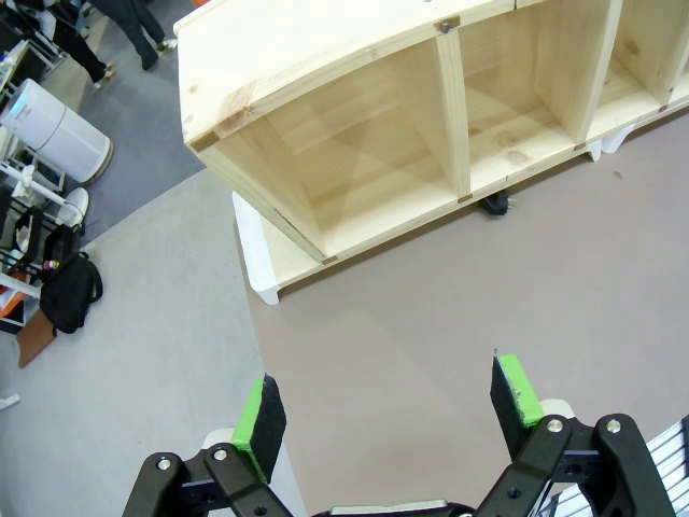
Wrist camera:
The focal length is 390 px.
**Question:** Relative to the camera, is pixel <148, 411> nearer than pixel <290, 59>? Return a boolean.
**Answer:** False

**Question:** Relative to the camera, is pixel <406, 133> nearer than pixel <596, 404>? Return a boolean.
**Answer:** False

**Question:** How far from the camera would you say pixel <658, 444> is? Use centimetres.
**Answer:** 34.4 centimetres

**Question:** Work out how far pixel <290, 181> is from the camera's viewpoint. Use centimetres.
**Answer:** 45.6 centimetres

